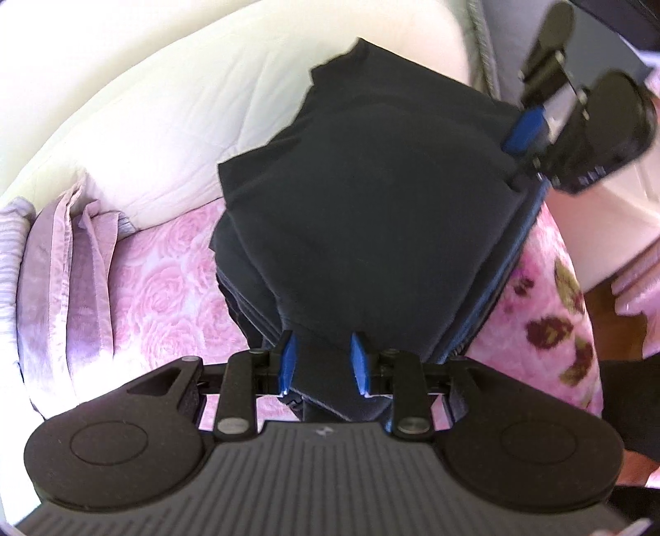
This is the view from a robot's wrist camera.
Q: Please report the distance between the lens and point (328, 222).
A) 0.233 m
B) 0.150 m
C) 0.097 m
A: A
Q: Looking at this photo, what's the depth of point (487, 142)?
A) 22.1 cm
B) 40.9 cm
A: A
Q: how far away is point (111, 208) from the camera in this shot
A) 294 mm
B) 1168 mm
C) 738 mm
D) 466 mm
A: D
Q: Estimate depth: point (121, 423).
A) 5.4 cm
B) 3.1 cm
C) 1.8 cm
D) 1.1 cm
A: A
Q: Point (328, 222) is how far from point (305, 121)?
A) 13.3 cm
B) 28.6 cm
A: A
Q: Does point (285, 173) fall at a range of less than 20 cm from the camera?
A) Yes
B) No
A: B
